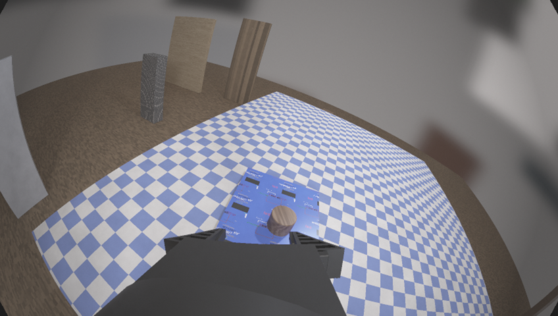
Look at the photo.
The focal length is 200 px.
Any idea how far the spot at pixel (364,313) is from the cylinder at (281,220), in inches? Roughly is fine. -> ~7 in
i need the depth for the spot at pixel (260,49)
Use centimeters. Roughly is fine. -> ~218 cm
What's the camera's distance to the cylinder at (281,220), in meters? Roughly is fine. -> ~0.26 m
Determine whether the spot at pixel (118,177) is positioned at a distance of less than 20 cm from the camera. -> nope
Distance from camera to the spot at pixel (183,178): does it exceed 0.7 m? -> nope
